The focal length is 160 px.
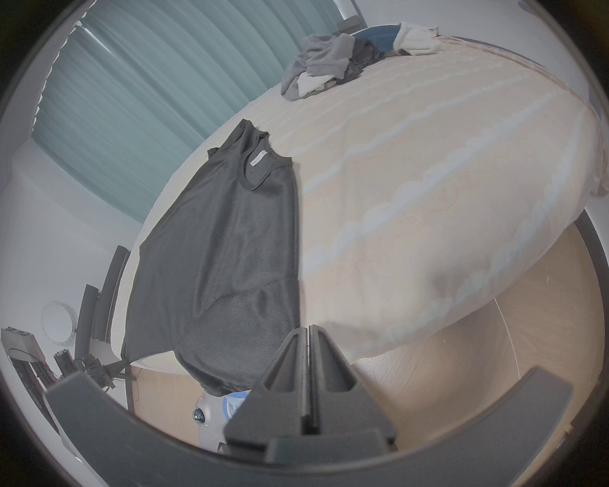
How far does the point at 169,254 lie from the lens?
26.7cm

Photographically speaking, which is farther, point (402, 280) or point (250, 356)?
point (250, 356)

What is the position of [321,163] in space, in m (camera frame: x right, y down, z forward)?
(0.019, -0.088, 0.170)

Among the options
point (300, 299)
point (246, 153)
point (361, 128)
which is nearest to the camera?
point (300, 299)

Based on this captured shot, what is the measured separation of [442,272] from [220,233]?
0.729 ft

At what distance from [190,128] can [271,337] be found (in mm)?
1873

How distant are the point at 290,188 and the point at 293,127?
17.5 centimetres

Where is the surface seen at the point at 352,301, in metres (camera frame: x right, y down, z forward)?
(0.030, 0.036, 0.096)

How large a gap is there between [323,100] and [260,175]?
8.94 inches

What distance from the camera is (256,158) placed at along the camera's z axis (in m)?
0.255

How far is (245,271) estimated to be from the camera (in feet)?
0.470

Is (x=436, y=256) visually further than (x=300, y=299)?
No

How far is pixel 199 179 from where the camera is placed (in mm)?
380

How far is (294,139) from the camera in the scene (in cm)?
23.0

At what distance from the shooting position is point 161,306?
20.4cm

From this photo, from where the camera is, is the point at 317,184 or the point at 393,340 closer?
the point at 393,340

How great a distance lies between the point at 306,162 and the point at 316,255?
12.3 cm

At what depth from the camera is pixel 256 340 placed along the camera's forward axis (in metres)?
0.111

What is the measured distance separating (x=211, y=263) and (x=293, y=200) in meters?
0.122

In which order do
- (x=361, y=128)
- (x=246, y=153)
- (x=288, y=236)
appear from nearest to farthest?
(x=288, y=236) < (x=361, y=128) < (x=246, y=153)

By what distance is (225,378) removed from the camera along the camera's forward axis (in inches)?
5.18

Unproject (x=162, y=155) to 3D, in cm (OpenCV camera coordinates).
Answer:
(-147.2, -92.2, 124.8)

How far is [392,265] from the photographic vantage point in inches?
3.63
